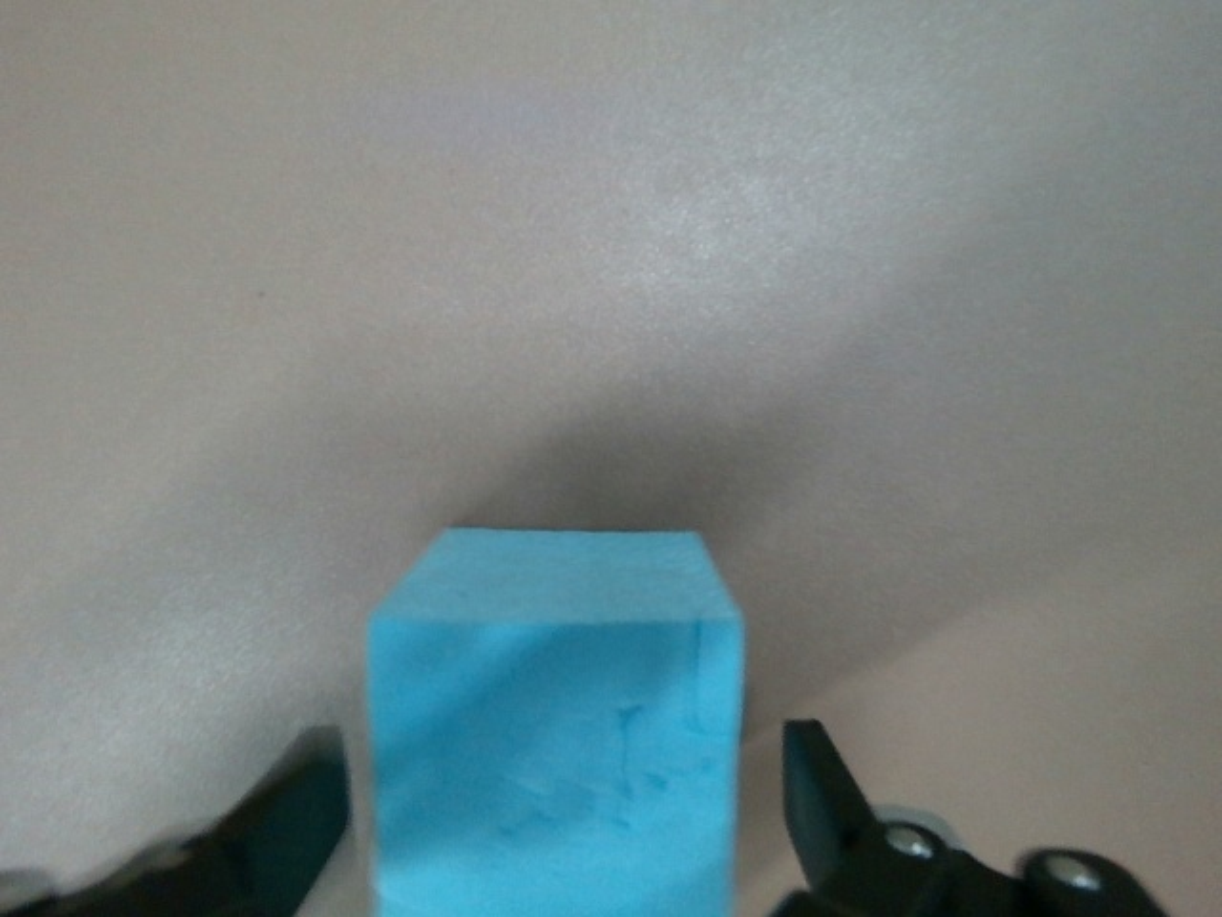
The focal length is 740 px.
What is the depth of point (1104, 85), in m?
0.16
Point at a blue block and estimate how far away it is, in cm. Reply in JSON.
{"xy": [558, 669], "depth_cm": 11.6}
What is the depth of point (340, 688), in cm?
17.8
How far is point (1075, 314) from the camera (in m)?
0.17
